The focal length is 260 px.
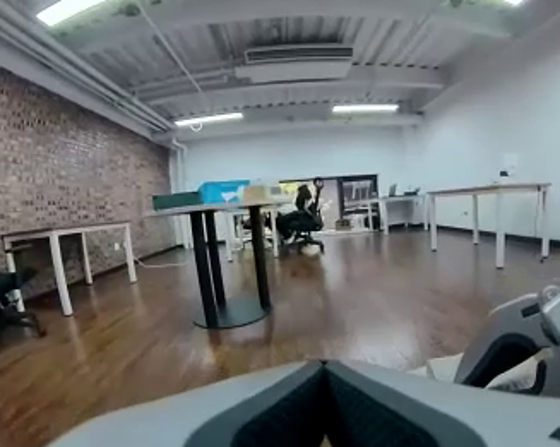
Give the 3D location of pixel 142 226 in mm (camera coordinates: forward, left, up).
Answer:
(4792, 2651, -56)

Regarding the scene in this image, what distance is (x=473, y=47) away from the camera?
2.88 meters

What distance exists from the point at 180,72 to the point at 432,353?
15.572 ft

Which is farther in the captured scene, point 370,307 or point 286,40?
point 286,40

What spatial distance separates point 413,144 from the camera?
5.28 meters

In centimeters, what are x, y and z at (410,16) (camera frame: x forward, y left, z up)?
(216.8, -134.7, 231.1)

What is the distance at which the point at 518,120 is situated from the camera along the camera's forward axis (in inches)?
94.09

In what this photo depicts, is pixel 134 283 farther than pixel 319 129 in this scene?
No

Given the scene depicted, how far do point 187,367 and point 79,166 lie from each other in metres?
3.45

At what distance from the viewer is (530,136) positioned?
7.337 feet

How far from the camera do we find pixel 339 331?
1309mm

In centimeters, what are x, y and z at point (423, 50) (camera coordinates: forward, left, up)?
(326.5, -219.1, 279.4)

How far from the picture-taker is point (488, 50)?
2.58 m

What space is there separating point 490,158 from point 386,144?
2.74m

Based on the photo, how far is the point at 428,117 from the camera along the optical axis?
4590 millimetres

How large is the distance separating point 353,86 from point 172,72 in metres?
3.25

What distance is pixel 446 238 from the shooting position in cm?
367.9

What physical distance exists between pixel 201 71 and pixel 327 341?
4.24 m

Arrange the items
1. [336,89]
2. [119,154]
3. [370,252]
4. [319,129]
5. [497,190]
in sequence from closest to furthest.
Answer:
1. [497,190]
2. [370,252]
3. [119,154]
4. [336,89]
5. [319,129]

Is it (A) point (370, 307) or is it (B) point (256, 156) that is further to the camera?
(B) point (256, 156)

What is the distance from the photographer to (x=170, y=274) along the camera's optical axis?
3.33m

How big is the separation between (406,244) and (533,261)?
2013mm

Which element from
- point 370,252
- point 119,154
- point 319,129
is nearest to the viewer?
point 370,252
